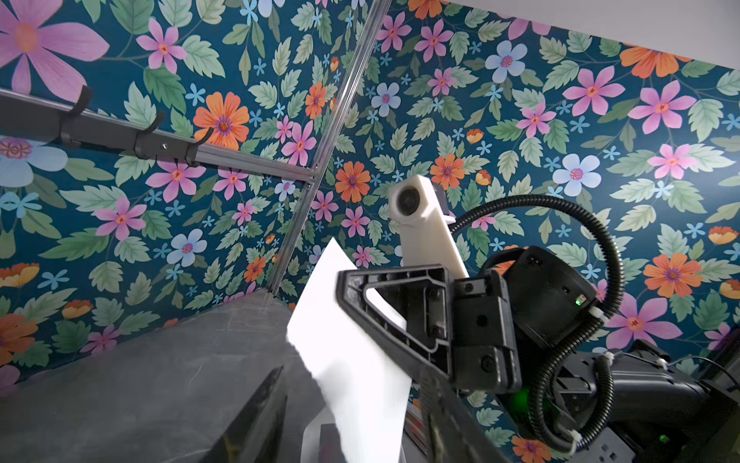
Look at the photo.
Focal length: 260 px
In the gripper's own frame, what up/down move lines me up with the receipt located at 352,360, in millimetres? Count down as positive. 24
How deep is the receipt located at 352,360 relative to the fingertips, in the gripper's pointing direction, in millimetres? 27
